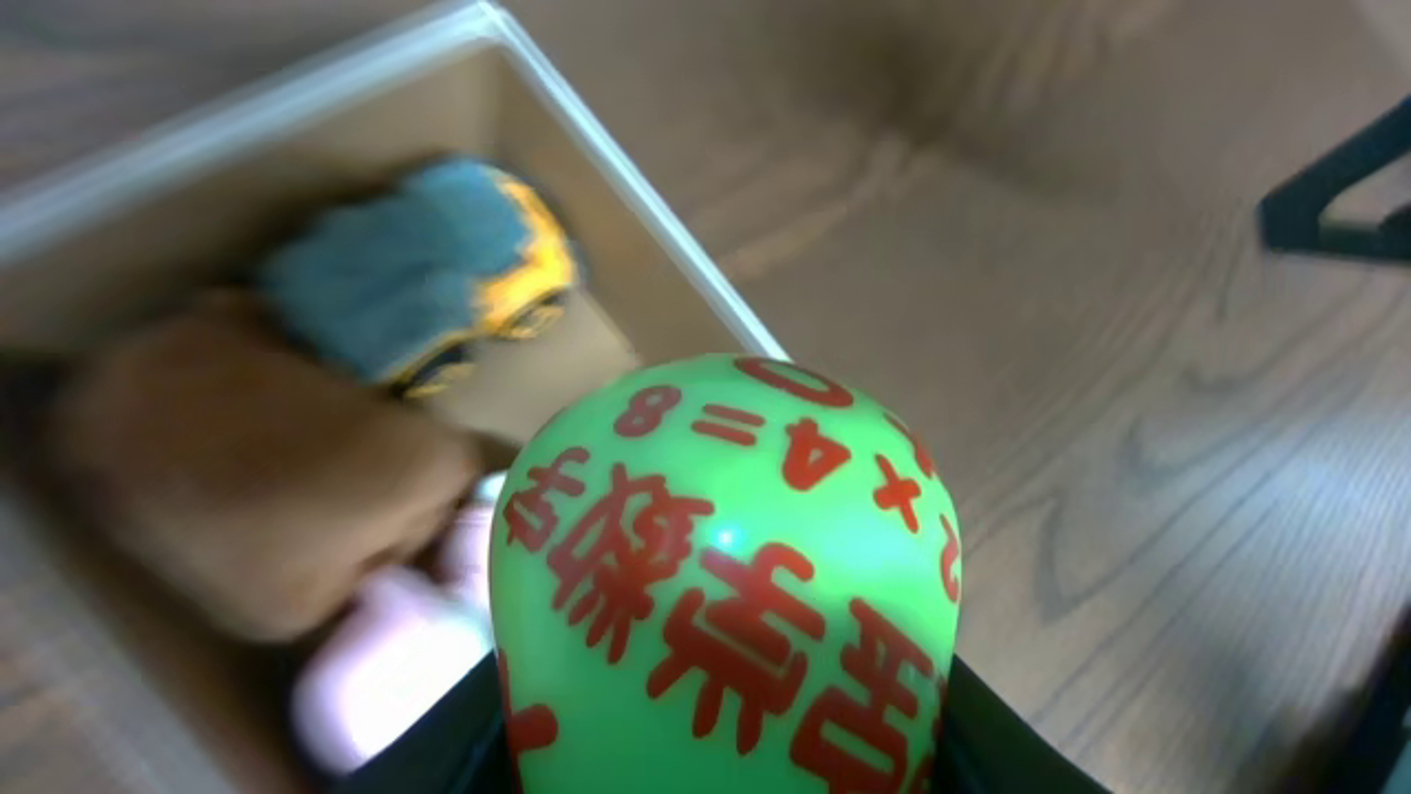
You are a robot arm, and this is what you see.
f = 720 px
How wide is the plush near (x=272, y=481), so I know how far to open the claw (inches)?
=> Just about 4 inches.
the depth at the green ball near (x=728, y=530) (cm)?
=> That's 7 centimeters.
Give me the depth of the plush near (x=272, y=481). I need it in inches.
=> The camera is 8 inches from the plush near (x=272, y=481).
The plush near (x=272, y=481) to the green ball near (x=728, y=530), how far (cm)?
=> Somewhere around 17 centimeters.
